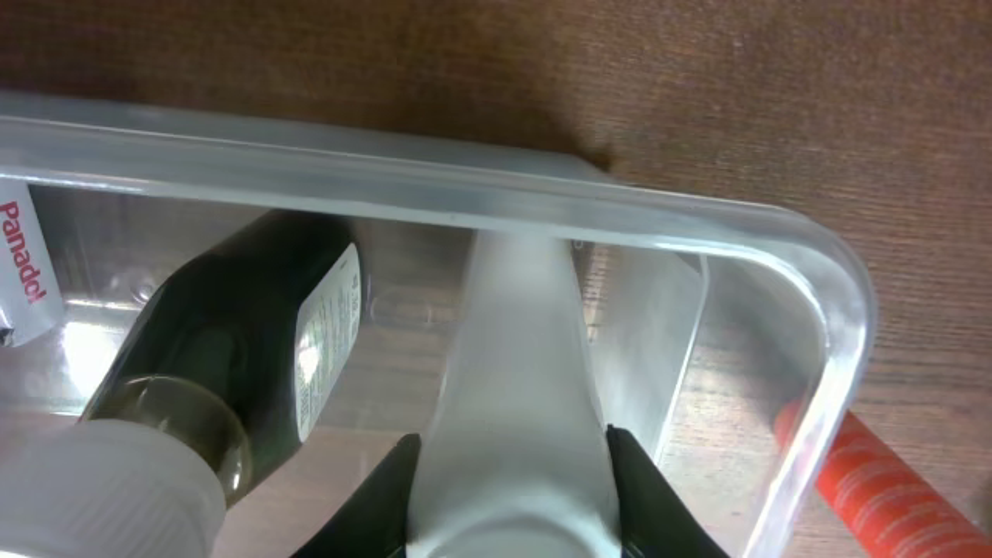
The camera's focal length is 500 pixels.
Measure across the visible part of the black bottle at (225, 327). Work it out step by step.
Actual size ≈ 4.5 cm
Endpoints: (159, 288), (329, 388)
Apparent size = sqrt((329 - 159)^2 + (388 - 288)^2) = 197 px
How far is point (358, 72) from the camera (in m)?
0.15
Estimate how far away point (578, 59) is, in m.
0.15
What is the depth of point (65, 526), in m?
0.06
